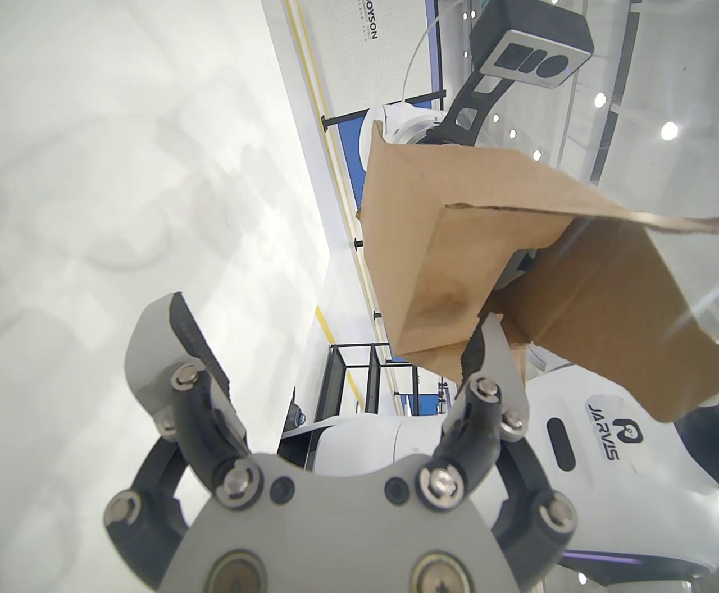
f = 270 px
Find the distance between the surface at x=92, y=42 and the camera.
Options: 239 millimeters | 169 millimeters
169 millimeters
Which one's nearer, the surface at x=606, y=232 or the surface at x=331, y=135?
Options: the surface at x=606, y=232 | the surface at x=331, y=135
the surface at x=606, y=232
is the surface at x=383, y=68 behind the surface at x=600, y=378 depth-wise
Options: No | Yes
Yes
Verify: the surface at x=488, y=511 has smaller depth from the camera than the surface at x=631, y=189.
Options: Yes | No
Yes
